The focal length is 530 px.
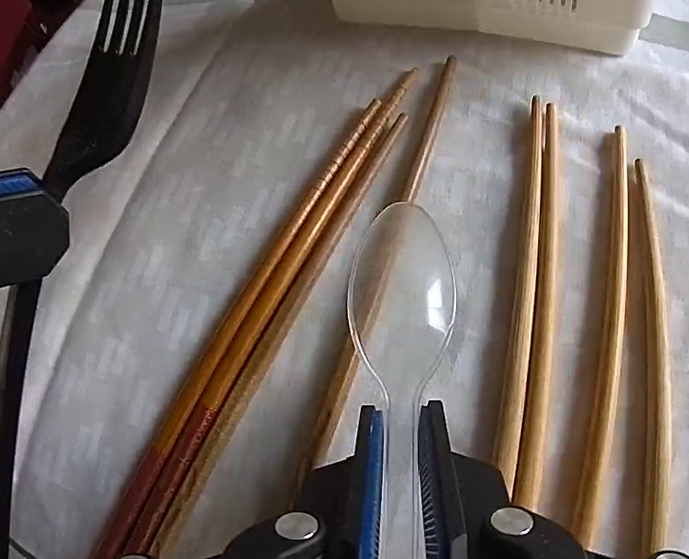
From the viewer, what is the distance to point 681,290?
139 millimetres

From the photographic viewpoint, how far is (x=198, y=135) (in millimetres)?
207

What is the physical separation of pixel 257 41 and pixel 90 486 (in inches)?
7.78

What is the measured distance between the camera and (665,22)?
17.8cm

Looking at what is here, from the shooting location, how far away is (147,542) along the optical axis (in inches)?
5.81

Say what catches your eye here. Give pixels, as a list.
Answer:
- clear plastic spoon (404,298)

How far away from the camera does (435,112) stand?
0.592 ft

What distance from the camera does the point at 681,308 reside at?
137mm

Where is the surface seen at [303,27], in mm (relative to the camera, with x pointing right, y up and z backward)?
(-20, 114, -219)

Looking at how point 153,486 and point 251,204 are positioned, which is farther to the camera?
point 251,204

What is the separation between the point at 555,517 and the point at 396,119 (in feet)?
0.472

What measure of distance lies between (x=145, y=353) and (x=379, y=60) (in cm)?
14.4

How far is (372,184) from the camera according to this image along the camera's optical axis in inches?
7.02

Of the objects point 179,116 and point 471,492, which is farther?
point 179,116

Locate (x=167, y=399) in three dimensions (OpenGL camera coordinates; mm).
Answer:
(-60, -39, -167)

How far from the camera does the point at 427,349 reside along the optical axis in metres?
0.133

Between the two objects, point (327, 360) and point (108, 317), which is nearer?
point (327, 360)

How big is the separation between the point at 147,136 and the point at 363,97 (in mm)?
97
